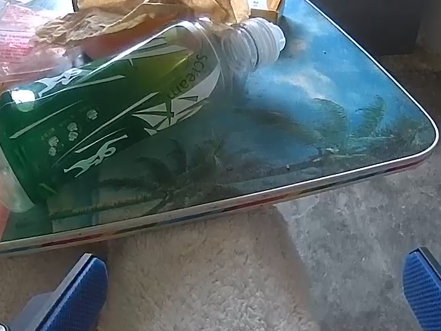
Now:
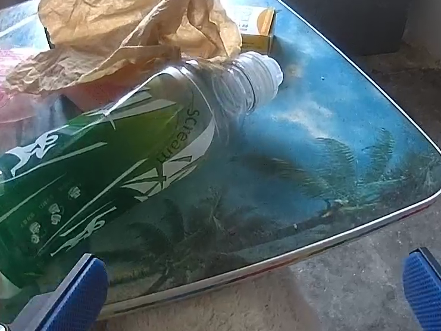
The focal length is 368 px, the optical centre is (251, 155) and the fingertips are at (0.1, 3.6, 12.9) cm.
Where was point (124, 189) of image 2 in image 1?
[136, 118]
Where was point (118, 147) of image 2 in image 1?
[134, 81]
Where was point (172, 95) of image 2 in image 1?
[184, 42]
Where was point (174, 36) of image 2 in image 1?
[190, 2]
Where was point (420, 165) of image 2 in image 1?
[409, 128]
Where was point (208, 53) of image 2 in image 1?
[219, 19]
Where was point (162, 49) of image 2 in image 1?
[178, 8]
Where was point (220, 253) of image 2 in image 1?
[217, 184]
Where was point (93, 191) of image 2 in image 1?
[109, 115]
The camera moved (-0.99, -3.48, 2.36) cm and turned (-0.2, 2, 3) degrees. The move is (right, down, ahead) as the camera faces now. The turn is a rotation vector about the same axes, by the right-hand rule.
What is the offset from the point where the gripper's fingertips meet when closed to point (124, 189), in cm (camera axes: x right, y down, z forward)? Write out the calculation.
Same point in image 1: (136, 118)
Lens distortion: small
With the camera's turn undone = (136, 118) rotated by (0.2, -2, -3) degrees = (120, 123)
Parallax in y = 123 − 189 = -66 px
Pixels from centre = 123 − 155 = -32 px
Depth = (focal length × move down − pixels from centre × move ahead) ÷ parallax = (368 × (-3.48) − (-32) × 2.36) ÷ (-66) = (-1280.64 − (-75.52)) ÷ (-66) = -1205.12 ÷ (-66) = 18.3 cm
Right of the camera ≈ -6.6 cm
Down from the camera ≈ 1.7 cm
From the fingertips = (right, down, depth) − fingertips = (-6.6, 1.7, 18.3) − (0.1, 3.6, 12.9) = (-6.7, -1.9, 5.4) cm
Would closing now pinch that exact spot? no
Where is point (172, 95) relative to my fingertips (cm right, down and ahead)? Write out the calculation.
Same point in image 1: (184, 42)
Lens distortion: too large to triangulate
Depth ≈ 18.1 cm
Right of the camera = (x − centre x) × depth ÷ focal length = (172 − 251) × 18.1 ÷ 368 = -3.9 cm
Down from the camera = (y − centre y) × depth ÷ focal length = (95 − 155) × 18.1 ÷ 368 = -3.0 cm
From the fingertips = (right, down, depth) − fingertips = (-3.9, -3.0, 18.1) − (0.1, 3.6, 12.9) = (-4.0, -6.6, 5.2) cm
Would closing now pinch that exact spot? no
